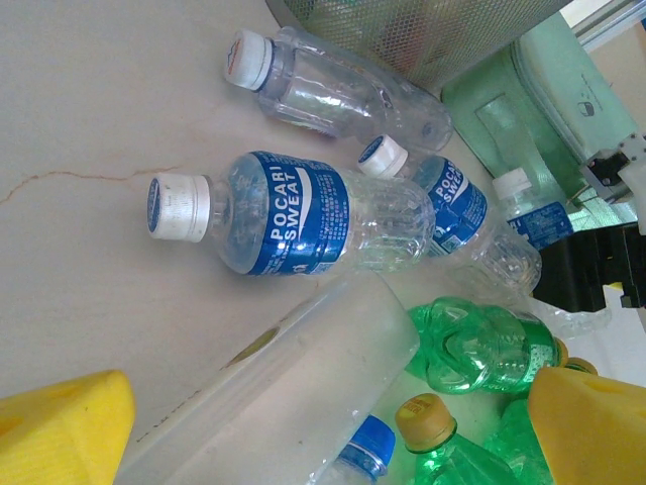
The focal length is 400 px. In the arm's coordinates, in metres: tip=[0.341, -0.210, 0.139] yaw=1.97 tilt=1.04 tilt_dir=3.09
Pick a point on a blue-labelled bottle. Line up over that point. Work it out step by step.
Blue-labelled bottle: pixel (284, 214)
Going straight down, the gripper lands at: (217, 403)
Error right in the picture ~ 0.018 m
Error up in the picture ~ 0.079 m
Picture right, in the arm's axes = (cos(yaw), sin(yaw)) = (cos(1.97), sin(1.97)) = (-0.389, 0.921)
Picture up, in the arm's axes = (-sin(yaw), cos(yaw)) = (-0.921, -0.389)
Move = error right * picture right + error up * picture up = 0.018 * (-0.389, 0.921) + 0.079 * (-0.921, -0.389) = (-0.080, -0.014) m
Target = tip + move = (0.341, -0.210) + (-0.080, -0.014) = (0.261, -0.224) m
Length of the move = sqrt((-0.080)**2 + (-0.014)**2) = 0.081 m
Lined up to begin with (within 0.02 m)? 0.081 >= 0.02, so no
